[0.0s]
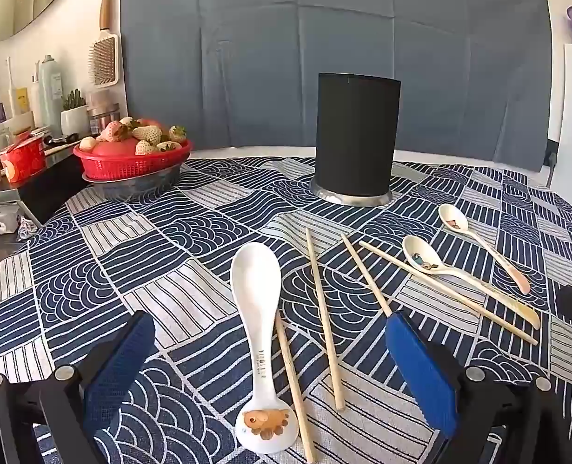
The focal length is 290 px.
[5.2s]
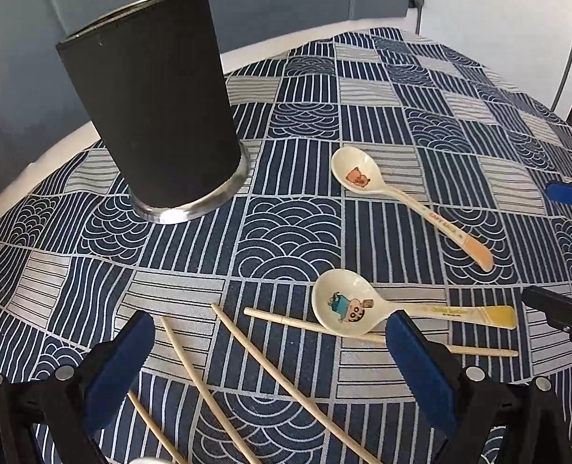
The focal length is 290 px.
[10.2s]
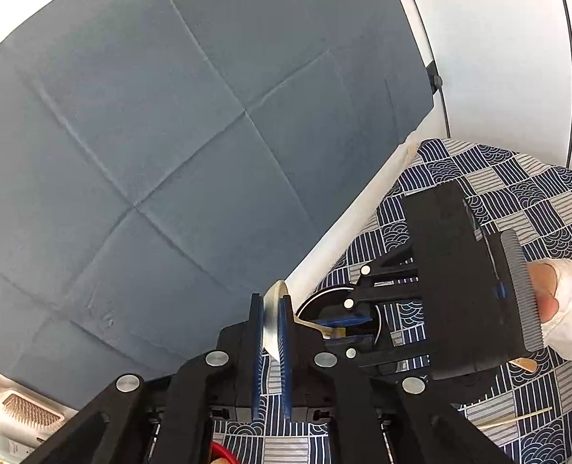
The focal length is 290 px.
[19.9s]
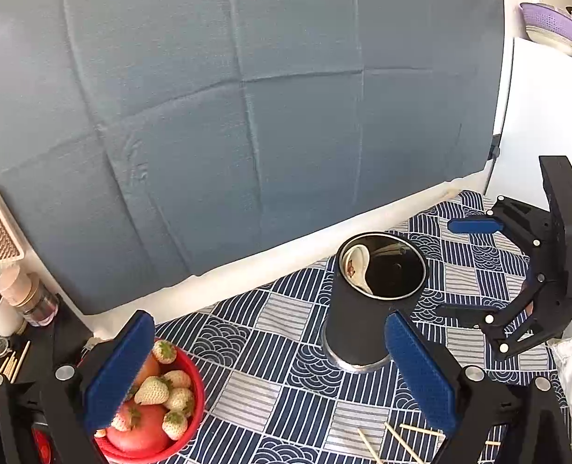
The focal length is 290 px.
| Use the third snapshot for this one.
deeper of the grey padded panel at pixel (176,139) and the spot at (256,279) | spot at (256,279) |
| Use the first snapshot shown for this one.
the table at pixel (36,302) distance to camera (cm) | 17.2 |
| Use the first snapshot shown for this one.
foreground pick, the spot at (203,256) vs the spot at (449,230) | spot at (203,256) |
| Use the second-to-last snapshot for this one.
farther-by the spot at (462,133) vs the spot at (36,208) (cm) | 56.5 |
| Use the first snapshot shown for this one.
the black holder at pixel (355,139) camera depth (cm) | 31.9 |
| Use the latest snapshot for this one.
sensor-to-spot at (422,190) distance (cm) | 67.5 |
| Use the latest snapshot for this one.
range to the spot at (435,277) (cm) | 47.7 |
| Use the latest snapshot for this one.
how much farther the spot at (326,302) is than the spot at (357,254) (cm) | 11.6 |
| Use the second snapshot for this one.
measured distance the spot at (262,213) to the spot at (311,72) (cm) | 26.3 |
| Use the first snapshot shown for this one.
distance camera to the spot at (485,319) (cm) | 18.0 |
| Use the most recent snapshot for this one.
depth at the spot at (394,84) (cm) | 44.6 |
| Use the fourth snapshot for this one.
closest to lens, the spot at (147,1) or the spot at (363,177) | spot at (147,1) |
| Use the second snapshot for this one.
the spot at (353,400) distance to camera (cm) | 14.1 |
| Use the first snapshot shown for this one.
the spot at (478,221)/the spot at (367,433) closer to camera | spot at (367,433) |
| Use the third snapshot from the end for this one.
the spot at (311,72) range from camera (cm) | 36.2 |
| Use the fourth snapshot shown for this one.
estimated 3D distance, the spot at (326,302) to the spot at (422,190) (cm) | 42.5 |
